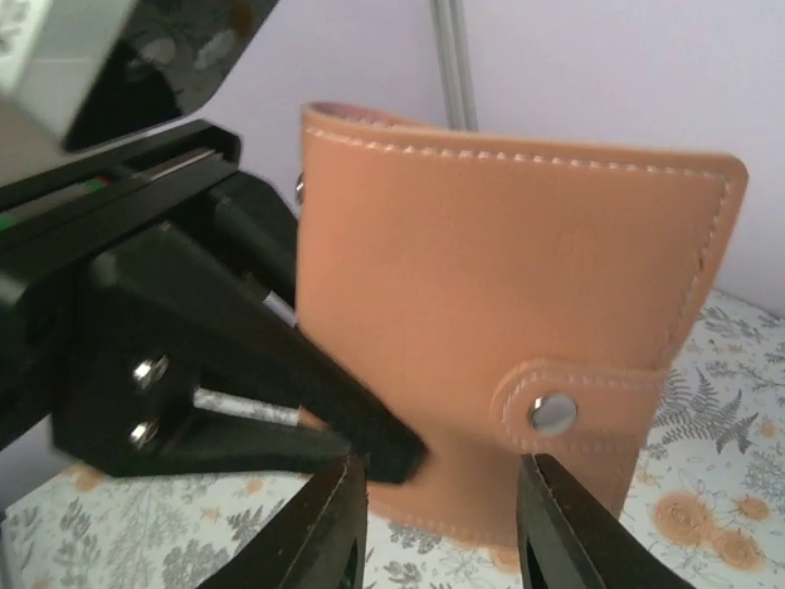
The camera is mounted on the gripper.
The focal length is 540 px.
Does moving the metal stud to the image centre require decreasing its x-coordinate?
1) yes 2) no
1
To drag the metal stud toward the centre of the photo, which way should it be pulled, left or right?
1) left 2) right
1
